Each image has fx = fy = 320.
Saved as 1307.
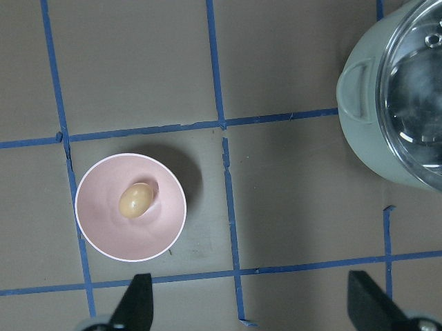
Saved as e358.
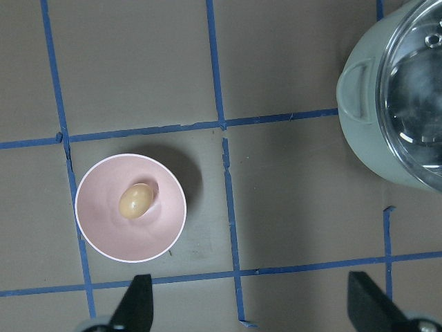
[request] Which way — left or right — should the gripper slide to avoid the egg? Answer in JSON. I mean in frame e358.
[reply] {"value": "right"}
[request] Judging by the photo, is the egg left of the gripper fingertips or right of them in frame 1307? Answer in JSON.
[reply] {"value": "left"}
